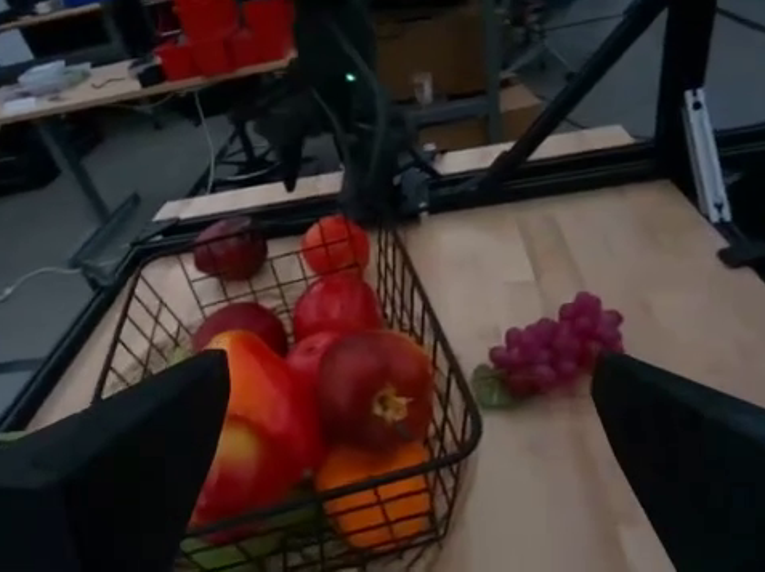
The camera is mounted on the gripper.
<question>If the red apple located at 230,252 is dragged toward the large orange-red fruit located at 376,378, which side of the red apple trails, left or right?</question>
<answer>Left.</answer>
<question>If a hook dragged the red apple horizontally until it lined up with the picture's centre, would it move right or left?</question>
<answer>Right.</answer>
<question>If pixel size alone were used to judge real size, would that method underestimate or overestimate the red apple relative to the large orange-red fruit located at 376,378?</question>
<answer>Underestimate.</answer>
